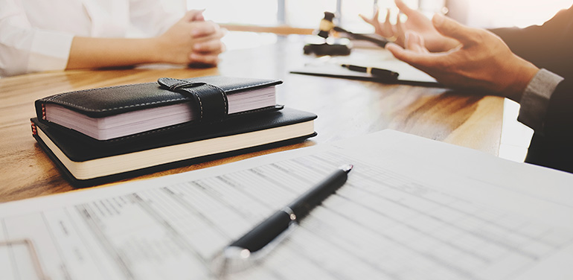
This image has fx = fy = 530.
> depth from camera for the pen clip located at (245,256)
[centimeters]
26.4
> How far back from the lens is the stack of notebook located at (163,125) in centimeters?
38.8
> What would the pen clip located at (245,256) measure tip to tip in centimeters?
4.8
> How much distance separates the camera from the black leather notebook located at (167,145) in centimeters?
38.7
